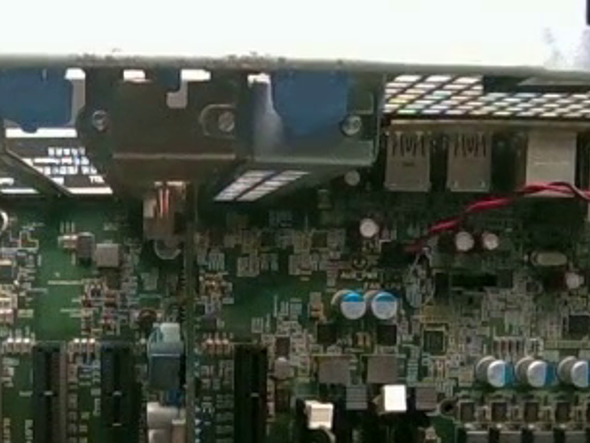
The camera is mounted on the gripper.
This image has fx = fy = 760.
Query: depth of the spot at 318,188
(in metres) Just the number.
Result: 0.238
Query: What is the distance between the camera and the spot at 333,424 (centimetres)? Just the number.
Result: 22.8
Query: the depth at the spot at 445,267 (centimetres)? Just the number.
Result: 24.3
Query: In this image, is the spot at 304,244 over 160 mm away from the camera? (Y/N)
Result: Y
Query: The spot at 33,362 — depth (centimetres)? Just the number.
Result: 21.8
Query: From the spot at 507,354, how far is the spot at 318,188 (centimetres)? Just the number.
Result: 7.9
